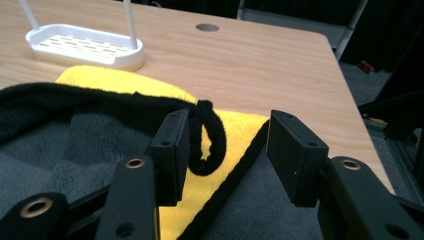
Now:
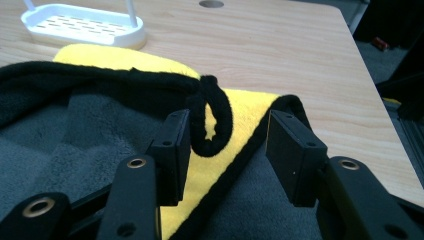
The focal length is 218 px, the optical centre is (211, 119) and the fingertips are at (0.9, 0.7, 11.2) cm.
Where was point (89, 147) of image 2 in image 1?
[90, 164]
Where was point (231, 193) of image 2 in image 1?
[224, 210]
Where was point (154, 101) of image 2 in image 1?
[153, 121]
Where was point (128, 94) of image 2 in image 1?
[128, 114]
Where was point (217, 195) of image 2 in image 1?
[210, 211]
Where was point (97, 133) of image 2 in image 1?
[98, 151]
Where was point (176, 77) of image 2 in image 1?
[175, 102]
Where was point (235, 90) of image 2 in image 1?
[229, 111]
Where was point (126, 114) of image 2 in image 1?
[126, 133]
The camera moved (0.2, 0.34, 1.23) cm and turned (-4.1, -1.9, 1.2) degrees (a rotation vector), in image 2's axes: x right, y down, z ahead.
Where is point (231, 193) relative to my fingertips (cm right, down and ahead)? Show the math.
In image 1: (224, 210)
Lens distortion: small
Without the rotation = (224, 210) rotated by (4.1, 1.9, -1.2) degrees = (233, 192)
Shift in x = 233 − 231 = 2 px, too small to triangulate
Estimated depth ≈ 14.9 cm
Right of the camera = (x − centre x) × depth / focal length = (231 − 211) × 14.9 / 218 = 1.4 cm
Down from the camera = (y − centre y) × depth / focal length = (193 − 119) × 14.9 / 218 = 5.1 cm
Offset = (right, down, depth) − fingertips = (1.4, 5.1, 14.9) − (0.9, 0.7, 11.2) = (0.5, 4.4, 3.7) cm
Would the fingertips close on that exact spot? no
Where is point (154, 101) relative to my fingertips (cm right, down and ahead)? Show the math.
In image 1: (153, 121)
Lens distortion: small
Without the rotation = (153, 121) rotated by (4.1, 1.9, -1.2) degrees = (160, 107)
Shift in x = 160 − 154 = 6 px, too small to triangulate
Estimated depth ≈ 15.9 cm
Right of the camera = (x − centre x) × depth / focal length = (154 − 211) × 15.9 / 218 = -4.2 cm
Down from the camera = (y − centre y) × depth / focal length = (101 − 119) × 15.9 / 218 = -1.3 cm
Offset = (right, down, depth) − fingertips = (-4.2, -1.3, 15.9) − (0.9, 0.7, 11.2) = (-5.1, -2.0, 4.7) cm
Would the fingertips close on that exact spot? no
